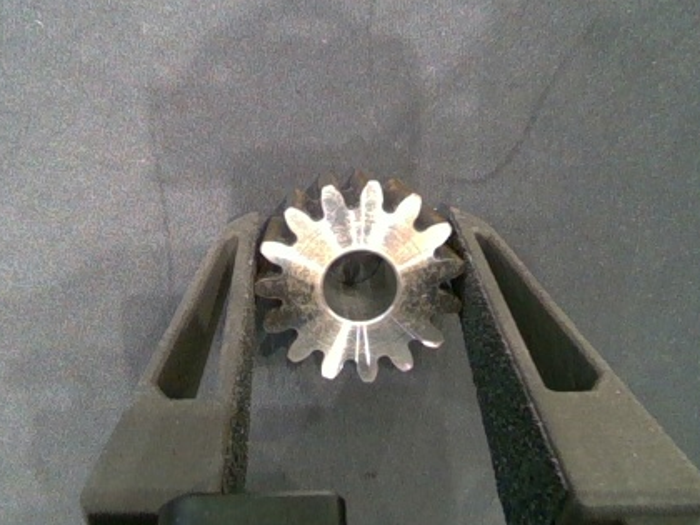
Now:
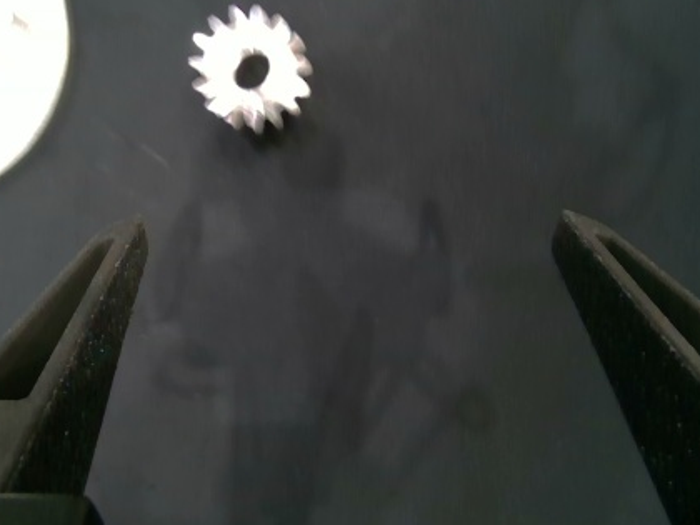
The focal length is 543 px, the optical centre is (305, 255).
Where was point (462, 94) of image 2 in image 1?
out of view
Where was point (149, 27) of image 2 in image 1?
out of view
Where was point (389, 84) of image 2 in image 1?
out of view
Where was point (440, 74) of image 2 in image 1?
out of view
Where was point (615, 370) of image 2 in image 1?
on the gripper
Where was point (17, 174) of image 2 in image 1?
out of view
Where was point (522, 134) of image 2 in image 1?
out of view
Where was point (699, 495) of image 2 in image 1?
on the gripper
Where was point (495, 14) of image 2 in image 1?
out of view
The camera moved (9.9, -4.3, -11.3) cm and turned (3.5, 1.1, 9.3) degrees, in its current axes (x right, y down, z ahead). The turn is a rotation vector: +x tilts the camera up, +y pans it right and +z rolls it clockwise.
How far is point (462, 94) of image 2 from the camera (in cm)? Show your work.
Same point in image 1: out of view, so can't triangulate
Depth by eye: about 22.3 cm
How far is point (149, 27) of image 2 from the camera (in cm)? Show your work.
Same point in image 1: out of view, so can't triangulate
Depth by eye: about 21.3 cm
